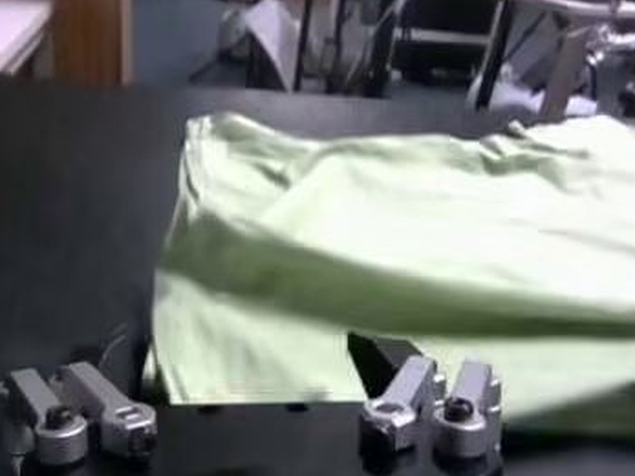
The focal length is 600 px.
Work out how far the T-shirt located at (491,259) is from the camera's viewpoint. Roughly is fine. Roughly 0.38m.
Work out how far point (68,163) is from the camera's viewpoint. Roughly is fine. Roughly 0.41m.
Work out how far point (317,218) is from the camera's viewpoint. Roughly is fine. Roughly 0.38m.
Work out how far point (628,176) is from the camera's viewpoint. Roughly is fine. Roughly 0.54m.
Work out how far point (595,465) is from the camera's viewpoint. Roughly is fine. Roughly 0.26m.
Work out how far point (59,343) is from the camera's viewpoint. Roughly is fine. Roughly 0.25m.
